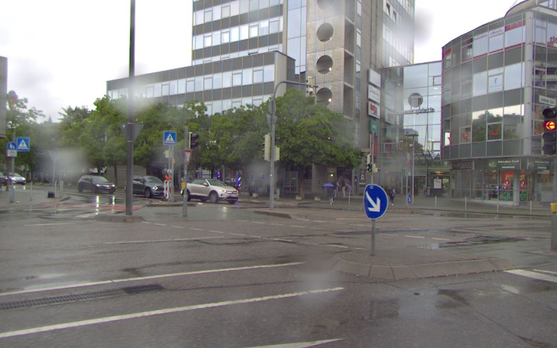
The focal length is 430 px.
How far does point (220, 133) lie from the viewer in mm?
47893

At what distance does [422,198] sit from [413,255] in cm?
93

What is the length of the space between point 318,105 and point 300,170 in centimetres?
696

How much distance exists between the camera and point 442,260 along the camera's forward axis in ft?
24.7

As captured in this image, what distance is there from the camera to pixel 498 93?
41281 millimetres

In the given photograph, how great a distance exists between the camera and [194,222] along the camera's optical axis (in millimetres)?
13185

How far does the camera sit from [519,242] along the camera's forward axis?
1116cm

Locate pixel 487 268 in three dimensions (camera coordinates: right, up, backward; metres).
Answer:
(3.57, -1.58, -7.81)

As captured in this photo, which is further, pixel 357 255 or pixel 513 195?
pixel 513 195

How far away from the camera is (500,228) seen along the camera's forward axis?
15.0m

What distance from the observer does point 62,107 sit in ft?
243

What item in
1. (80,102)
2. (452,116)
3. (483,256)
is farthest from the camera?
(80,102)

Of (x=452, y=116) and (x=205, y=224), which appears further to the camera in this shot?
(x=452, y=116)

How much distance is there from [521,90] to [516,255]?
116 ft

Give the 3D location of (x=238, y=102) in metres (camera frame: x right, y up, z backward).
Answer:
(-4.61, 7.74, -48.78)

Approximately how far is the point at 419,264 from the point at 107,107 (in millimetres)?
56909

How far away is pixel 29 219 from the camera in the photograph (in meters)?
11.7

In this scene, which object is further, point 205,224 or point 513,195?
point 513,195

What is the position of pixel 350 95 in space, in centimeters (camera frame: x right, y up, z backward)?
(806, 857, -5046)

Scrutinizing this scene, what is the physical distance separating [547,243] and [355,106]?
40.9 m

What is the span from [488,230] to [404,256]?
830 cm

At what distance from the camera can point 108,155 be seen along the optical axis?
52.2 m

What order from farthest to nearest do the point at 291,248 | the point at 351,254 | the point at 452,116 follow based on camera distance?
the point at 452,116 → the point at 291,248 → the point at 351,254
